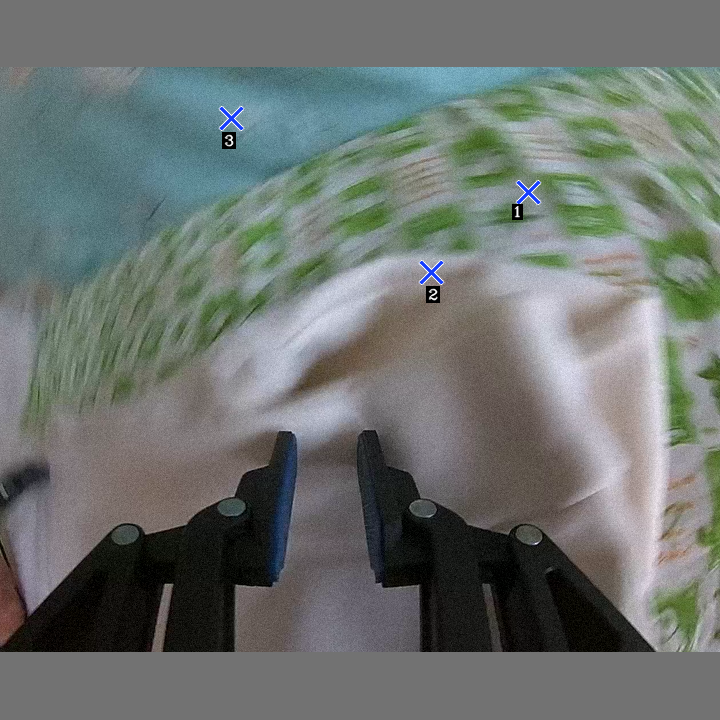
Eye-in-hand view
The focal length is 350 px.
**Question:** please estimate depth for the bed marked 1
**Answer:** 15.3 centimeters

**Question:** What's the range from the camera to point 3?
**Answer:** 22.4 centimeters

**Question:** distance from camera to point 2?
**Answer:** 14.7 centimeters

